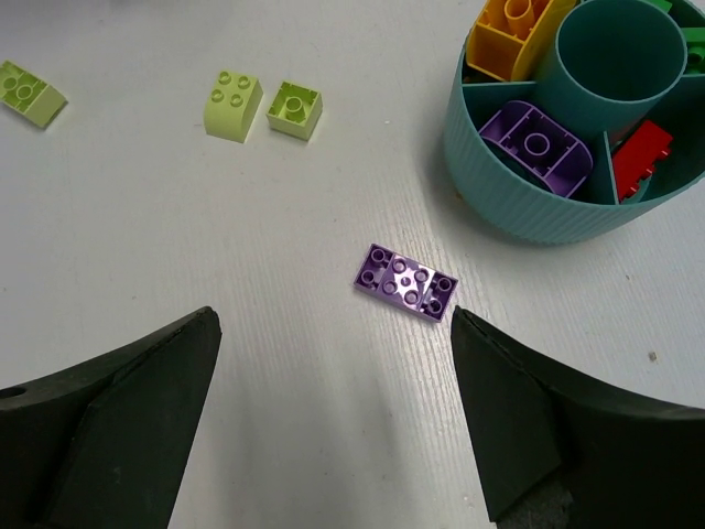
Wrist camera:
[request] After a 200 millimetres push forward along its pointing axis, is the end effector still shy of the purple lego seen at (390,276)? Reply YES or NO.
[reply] NO
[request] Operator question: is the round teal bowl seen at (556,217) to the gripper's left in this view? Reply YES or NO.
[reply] NO
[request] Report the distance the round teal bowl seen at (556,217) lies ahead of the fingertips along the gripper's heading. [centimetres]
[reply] 9.1 centimetres
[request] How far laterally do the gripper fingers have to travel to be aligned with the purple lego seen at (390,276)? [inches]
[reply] right: 1.2 inches
